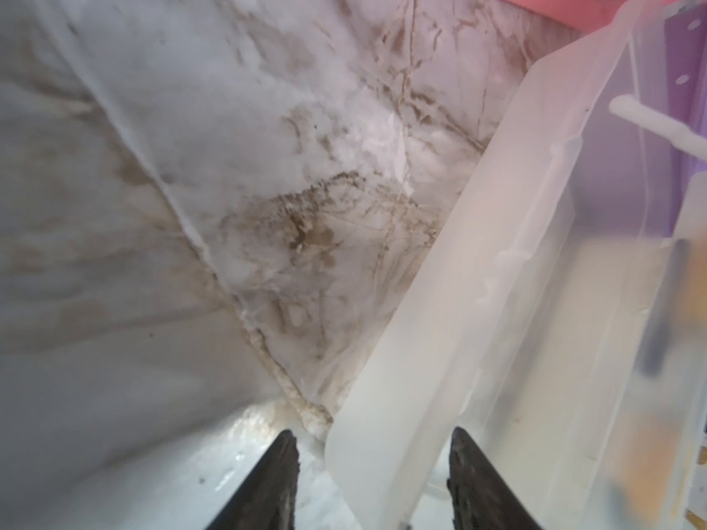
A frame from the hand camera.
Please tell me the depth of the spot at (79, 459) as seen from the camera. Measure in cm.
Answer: Somewhere near 8.5 centimeters.
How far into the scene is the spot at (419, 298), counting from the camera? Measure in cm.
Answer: About 13.3 centimeters from the camera.
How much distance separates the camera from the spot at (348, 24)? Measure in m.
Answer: Estimated at 0.116 meters.
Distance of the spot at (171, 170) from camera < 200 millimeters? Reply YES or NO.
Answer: YES
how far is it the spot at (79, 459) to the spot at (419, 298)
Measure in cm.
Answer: Approximately 12.0 centimeters.
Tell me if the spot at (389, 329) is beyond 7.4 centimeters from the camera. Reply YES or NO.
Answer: YES
